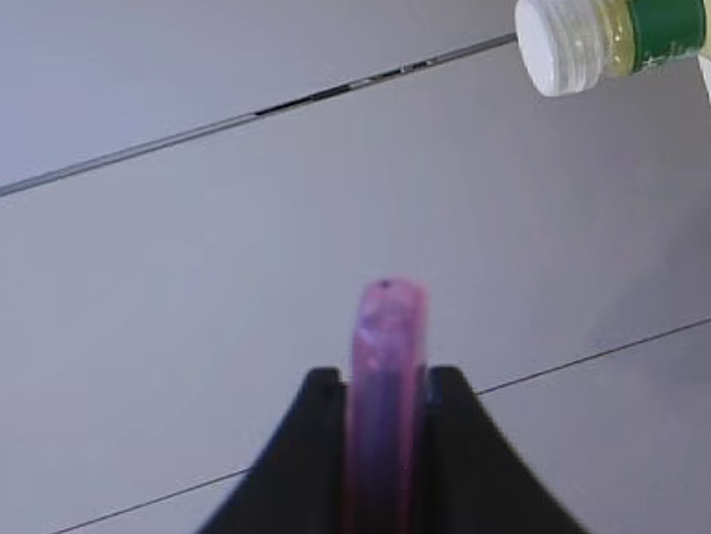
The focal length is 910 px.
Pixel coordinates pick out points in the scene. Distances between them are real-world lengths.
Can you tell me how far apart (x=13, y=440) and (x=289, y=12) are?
58.3 cm

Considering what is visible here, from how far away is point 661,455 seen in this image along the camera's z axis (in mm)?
1168

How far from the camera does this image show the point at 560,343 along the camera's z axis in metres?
1.123

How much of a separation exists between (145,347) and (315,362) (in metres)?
0.198

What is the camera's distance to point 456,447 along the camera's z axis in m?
0.095

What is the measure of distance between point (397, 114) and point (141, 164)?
0.295 m

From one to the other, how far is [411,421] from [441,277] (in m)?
0.995

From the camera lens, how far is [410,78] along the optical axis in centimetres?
102.9

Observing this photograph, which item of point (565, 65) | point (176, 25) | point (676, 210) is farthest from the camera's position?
point (676, 210)

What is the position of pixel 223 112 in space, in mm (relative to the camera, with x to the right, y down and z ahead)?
(-149, -174, 1021)

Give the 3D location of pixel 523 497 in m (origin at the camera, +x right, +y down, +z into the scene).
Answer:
(0.016, 0.022, 0.087)

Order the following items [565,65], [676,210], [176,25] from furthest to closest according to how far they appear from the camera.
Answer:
[676,210] > [176,25] > [565,65]

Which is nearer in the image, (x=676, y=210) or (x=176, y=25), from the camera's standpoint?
(x=176, y=25)

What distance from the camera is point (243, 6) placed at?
3.270 ft

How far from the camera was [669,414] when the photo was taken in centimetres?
115.7

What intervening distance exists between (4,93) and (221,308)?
335mm

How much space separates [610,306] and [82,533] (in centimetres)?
68.8

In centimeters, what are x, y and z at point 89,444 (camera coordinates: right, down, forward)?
(-30.9, 20.4, 109.3)

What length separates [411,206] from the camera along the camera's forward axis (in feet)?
3.495

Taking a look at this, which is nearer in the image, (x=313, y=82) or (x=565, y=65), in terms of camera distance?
(x=565, y=65)

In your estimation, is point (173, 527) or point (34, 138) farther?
point (173, 527)

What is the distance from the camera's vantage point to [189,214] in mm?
1043

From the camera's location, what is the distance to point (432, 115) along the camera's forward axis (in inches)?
41.03
